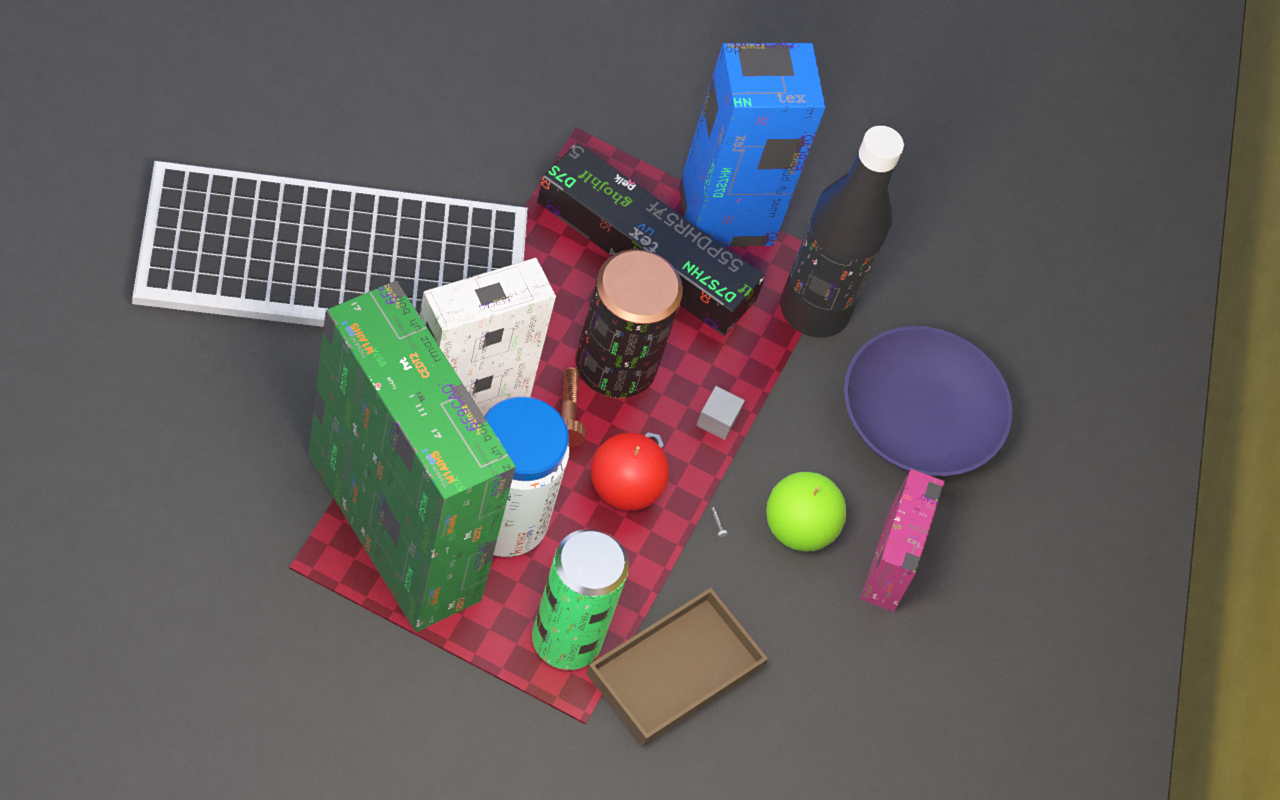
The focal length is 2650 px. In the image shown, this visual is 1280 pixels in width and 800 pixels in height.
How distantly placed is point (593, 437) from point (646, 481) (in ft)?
0.281

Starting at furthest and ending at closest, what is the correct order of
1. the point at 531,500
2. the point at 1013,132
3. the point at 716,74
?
the point at 1013,132 → the point at 716,74 → the point at 531,500

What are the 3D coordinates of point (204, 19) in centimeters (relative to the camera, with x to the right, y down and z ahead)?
(-36.4, -31.8, 222.1)

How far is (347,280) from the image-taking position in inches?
82.36

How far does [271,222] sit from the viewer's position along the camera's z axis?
2.107 metres

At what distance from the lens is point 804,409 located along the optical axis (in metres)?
2.125

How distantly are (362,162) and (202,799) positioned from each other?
568 mm

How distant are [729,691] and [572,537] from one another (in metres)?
0.201

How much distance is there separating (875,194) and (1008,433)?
236mm

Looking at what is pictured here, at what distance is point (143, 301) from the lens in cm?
206.3

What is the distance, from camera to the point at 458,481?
179.5 cm

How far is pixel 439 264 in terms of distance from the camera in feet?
6.934

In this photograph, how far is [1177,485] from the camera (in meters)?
2.147

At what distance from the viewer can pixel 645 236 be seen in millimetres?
2133

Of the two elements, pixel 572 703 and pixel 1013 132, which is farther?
pixel 1013 132

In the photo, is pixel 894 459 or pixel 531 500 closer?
pixel 531 500

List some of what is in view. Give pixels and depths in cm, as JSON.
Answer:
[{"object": "bolt", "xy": [571, 407], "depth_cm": 206.4}, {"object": "keyboard", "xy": [307, 243], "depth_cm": 210.4}]

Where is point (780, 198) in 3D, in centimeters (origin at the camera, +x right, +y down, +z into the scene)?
(11.3, -16.2, 213.5)
